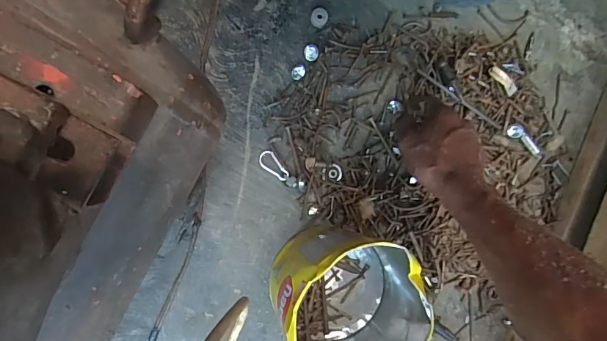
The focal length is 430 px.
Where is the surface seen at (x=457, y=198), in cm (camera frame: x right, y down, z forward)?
(13.7, 2.5, 38.9)

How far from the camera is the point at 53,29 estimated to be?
198mm

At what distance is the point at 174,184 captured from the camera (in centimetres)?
28.0

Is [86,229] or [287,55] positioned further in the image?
[287,55]

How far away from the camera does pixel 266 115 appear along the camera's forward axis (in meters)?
0.534

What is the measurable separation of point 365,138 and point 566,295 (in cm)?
31.6

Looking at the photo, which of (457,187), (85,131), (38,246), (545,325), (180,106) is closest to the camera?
(38,246)

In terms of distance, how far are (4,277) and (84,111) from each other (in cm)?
13.3

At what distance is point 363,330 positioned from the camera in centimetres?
55.0

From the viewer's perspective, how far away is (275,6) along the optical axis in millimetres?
532

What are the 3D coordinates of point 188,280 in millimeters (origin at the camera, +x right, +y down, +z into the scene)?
(-139, 134, 508)

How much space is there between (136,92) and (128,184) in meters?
0.068

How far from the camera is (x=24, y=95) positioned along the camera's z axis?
140 millimetres

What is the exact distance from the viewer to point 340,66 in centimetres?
54.8

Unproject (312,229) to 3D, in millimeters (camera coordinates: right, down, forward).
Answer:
(11, 76, 541)

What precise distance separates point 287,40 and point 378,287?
0.336 metres

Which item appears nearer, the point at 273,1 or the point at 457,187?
the point at 457,187

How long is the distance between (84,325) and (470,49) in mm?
537

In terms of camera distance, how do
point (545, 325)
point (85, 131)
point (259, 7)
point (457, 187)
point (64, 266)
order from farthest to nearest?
point (259, 7), point (457, 187), point (545, 325), point (64, 266), point (85, 131)

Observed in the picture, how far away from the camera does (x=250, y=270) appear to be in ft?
1.731

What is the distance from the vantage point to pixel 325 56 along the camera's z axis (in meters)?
0.544

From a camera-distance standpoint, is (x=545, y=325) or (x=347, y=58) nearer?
(x=545, y=325)

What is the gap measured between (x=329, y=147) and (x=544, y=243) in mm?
285
